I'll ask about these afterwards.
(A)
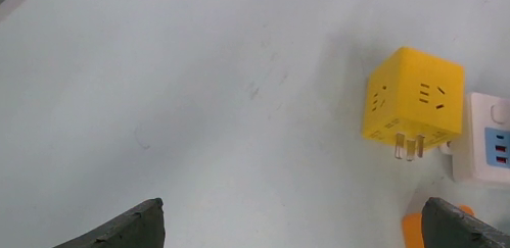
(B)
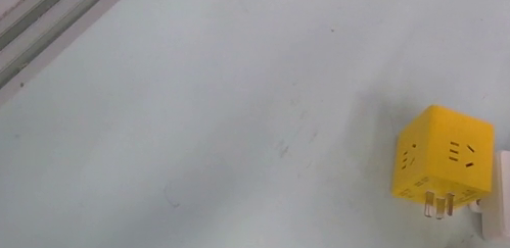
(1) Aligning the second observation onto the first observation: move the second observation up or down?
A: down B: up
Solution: B
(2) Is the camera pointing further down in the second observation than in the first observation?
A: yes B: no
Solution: B
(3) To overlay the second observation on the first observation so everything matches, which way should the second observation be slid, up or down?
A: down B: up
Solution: B
